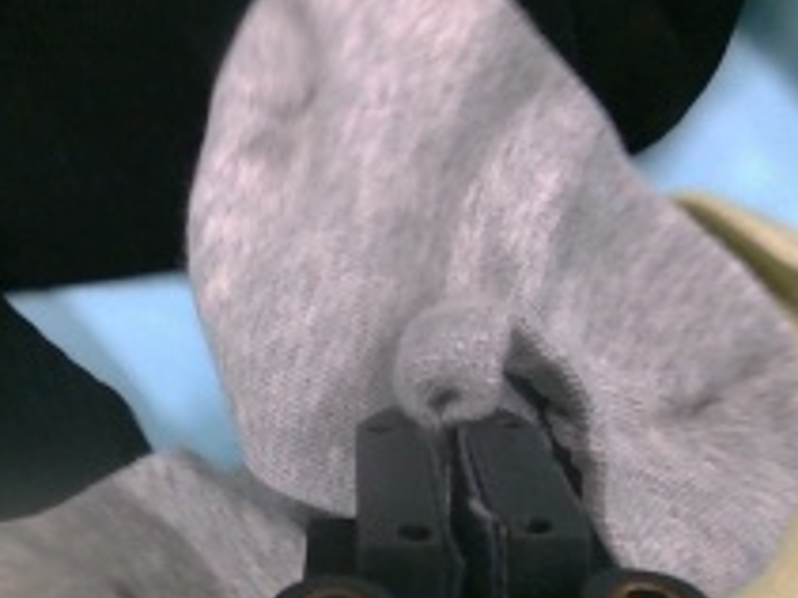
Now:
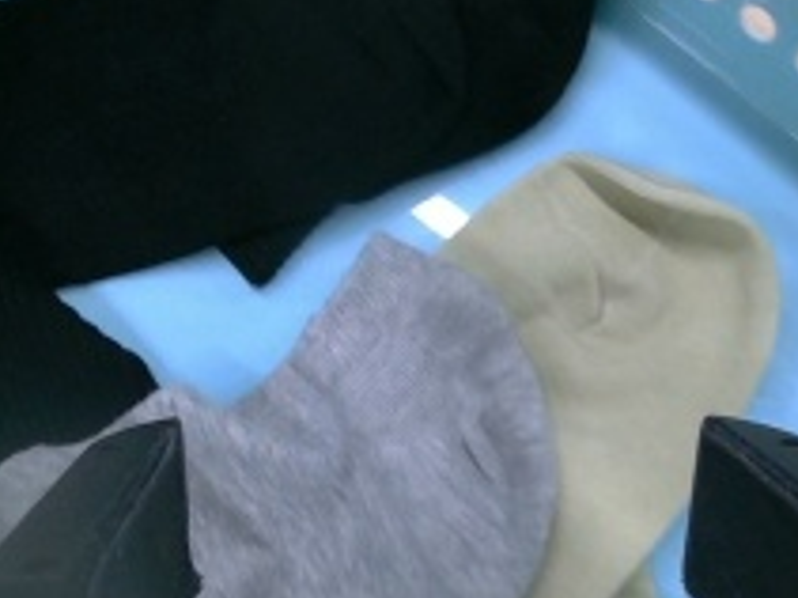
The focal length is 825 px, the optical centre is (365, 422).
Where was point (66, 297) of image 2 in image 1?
[21, 306]
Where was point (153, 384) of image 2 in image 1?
[142, 443]
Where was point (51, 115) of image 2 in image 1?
[8, 60]
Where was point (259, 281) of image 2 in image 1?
hidden
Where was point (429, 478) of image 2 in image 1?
out of view
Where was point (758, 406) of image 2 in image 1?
out of view
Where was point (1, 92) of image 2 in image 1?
out of view
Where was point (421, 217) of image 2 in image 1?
hidden
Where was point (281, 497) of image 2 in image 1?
out of view
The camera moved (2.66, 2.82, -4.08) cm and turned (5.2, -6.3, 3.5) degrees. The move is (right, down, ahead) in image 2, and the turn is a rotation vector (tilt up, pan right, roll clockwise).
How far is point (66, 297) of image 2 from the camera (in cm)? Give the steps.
Same point in image 1: (21, 306)
Lens distortion: small
Corrected for the turn = (21, 306) rotated by (-5.2, 6.3, -3.5) degrees = (121, 402)
Disparity in y = 402 − 297 = 105 px
Pixels from centre = 402 − 422 = -20 px
Depth = (focal length × move down − pixels from centre × move ahead) / disparity = (825 × 2.82 − (-20) × (-4.08)) / 105 = (2326.5 − 81.6) / 105 = 2244.9 / 105 = 21.4 cm
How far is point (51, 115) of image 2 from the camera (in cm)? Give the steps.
Same point in image 1: (8, 60)
Lens distortion: small
Corrected for the turn = (8, 60) rotated by (-5.2, 6.3, -3.5) degrees = (103, 176)
Disparity in y = 176 − 115 = 61 px
Pixels from centre = 176 − 422 = -246 px
Depth = (focal length × move down − pixels from centre × move ahead) / disparity = (825 × 2.82 − (-246) × (-4.08)) / 61 = (2326.5 − 1003.68) / 61 = 1322.82 / 61 = 21.7 cm
